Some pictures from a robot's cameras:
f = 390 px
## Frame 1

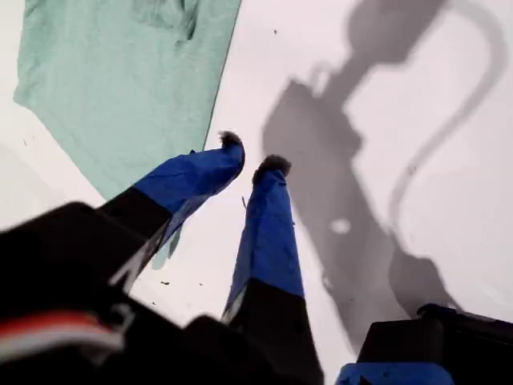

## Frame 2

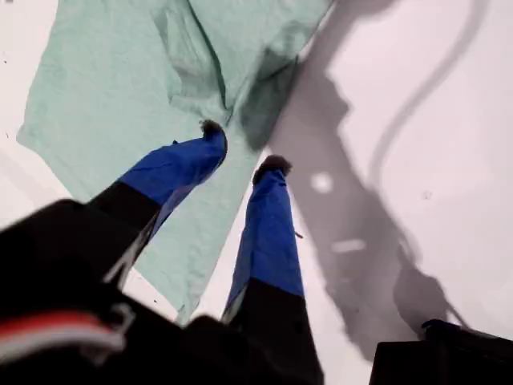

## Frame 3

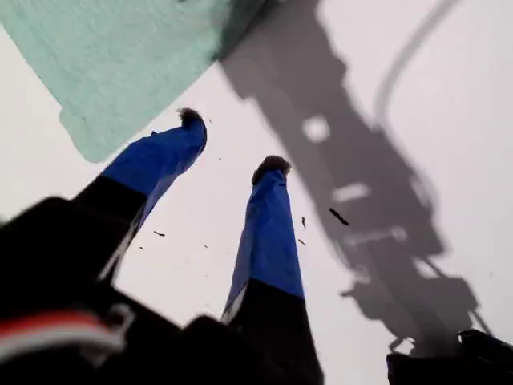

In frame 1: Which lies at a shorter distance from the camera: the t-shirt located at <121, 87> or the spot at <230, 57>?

The closer one is the spot at <230, 57>.

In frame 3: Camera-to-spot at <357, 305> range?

I'd say 10.6 inches.

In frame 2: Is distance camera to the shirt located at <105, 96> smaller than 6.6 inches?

Nope.

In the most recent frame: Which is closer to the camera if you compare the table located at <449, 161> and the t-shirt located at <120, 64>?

The table is the nearer one.

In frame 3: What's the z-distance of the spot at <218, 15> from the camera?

The spot at <218, 15> sits about 7.8 inches away.

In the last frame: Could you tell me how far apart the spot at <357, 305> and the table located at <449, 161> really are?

4.8 inches or so.

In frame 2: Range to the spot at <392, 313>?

Somewhere near 10.8 inches.

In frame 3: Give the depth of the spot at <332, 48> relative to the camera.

Estimated at 7.3 inches.

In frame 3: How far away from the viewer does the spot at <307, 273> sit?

It's 10.8 inches away.

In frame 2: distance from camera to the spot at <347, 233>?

Around 10.6 inches.

